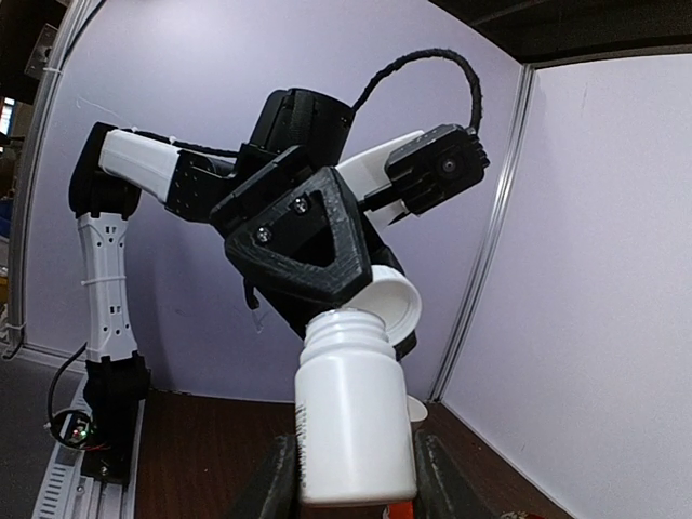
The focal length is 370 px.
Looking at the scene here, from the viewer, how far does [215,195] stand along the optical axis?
268 millimetres

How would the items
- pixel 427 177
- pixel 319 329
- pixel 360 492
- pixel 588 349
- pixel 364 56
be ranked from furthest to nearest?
pixel 364 56
pixel 588 349
pixel 427 177
pixel 319 329
pixel 360 492

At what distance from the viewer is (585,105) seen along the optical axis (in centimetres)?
69.2

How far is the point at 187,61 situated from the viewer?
21.49 inches

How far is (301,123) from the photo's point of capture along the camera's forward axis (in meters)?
0.242

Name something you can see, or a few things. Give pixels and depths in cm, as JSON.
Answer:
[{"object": "white bottle", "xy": [354, 425], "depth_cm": 8.1}]

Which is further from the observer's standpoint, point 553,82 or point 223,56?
point 553,82

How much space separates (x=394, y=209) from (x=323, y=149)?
0.078m

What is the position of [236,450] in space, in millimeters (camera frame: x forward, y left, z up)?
(520, 187, -314)

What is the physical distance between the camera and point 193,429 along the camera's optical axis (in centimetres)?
52.9

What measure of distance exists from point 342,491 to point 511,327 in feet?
2.699

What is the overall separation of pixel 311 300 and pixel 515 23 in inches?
140.85

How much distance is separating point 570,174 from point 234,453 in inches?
34.48

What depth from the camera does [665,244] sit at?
0.496 m

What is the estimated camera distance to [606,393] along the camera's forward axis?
54.3 centimetres

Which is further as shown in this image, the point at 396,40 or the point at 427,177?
the point at 396,40

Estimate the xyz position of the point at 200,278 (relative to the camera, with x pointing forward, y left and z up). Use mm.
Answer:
(648, 282, -40)

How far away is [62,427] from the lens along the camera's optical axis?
1.292 feet
